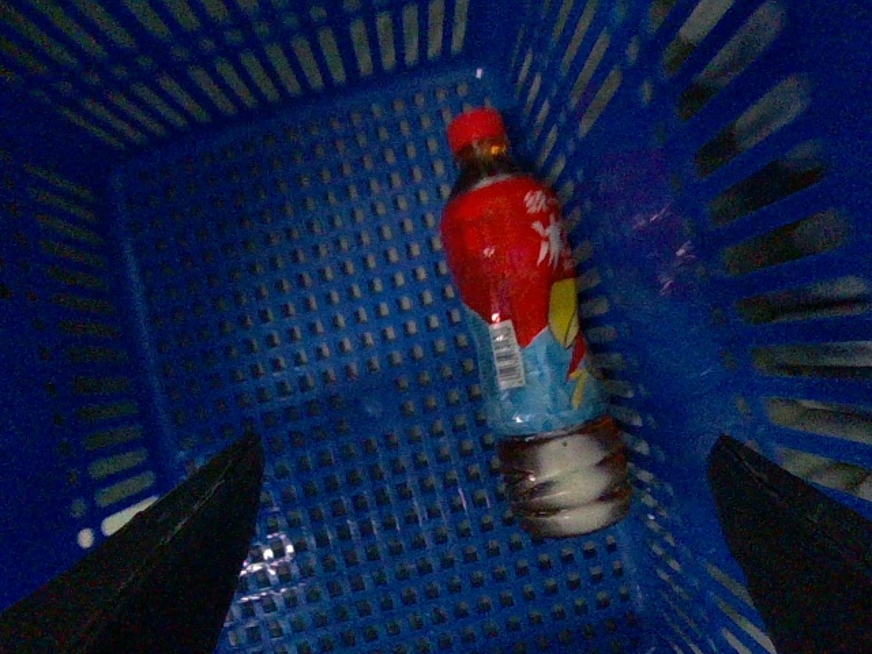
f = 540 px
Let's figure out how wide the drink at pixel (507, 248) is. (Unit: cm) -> ~5.6 cm
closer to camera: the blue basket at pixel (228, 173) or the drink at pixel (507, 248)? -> the drink
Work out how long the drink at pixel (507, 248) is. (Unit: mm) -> ~225 mm
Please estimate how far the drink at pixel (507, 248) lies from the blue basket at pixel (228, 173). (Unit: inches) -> ~7.5 in
